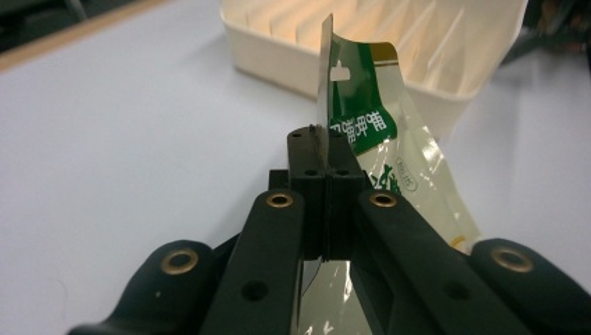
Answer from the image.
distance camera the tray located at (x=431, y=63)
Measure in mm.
311 mm from the camera.
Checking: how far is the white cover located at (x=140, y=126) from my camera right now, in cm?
About 24.5 cm.
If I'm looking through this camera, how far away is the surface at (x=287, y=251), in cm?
That's 6.0 cm.
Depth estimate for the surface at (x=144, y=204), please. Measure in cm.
Approximately 19.5 cm.
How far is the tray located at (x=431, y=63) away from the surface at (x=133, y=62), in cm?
My estimate is 30.8 cm.
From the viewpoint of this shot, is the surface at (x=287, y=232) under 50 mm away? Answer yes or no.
No.
